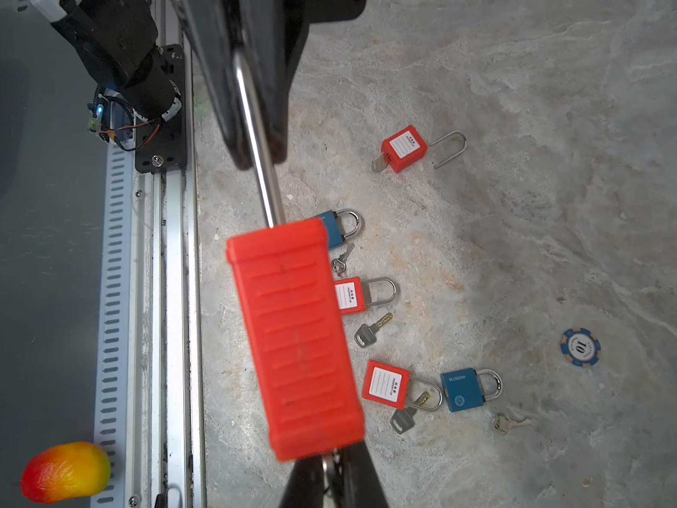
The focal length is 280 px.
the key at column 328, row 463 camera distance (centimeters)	7.0
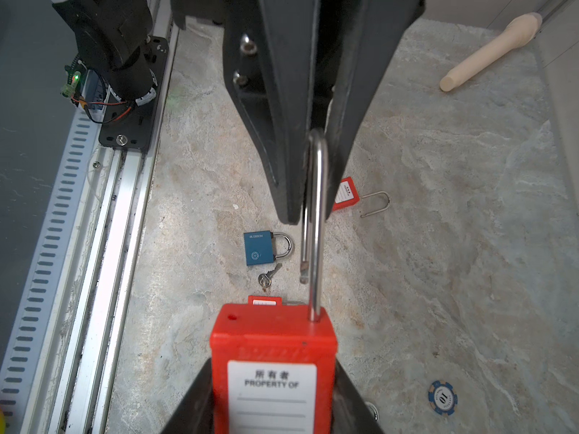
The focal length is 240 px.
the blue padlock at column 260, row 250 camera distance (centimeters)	33.9
